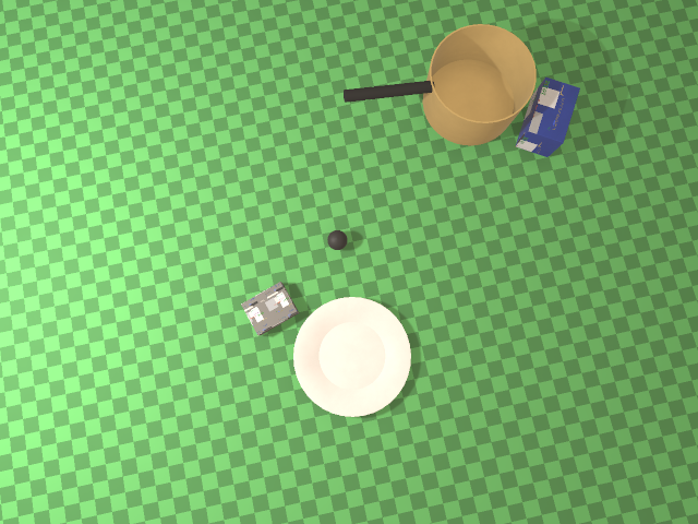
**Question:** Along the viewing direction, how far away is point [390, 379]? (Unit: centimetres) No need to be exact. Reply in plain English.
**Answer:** It's roughly 94 centimeters from the lens.

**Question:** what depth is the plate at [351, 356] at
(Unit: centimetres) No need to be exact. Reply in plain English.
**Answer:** The depth is 95 centimeters.

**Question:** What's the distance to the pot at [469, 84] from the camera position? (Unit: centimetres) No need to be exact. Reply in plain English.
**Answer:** Estimated at 104 centimeters.

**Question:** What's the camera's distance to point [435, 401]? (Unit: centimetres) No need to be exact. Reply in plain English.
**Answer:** The camera is 94 centimeters from point [435, 401].

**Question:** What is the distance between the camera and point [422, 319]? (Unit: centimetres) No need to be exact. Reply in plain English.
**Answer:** Somewhere near 97 centimeters.

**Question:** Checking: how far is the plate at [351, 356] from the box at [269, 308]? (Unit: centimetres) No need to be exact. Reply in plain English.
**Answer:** Best guess: 18 centimeters.

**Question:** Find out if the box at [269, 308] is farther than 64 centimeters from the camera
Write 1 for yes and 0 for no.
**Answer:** 1

